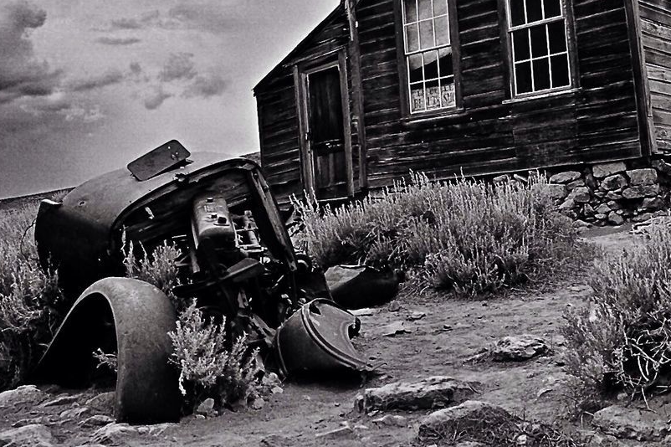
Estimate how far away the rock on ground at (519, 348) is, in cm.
494.5
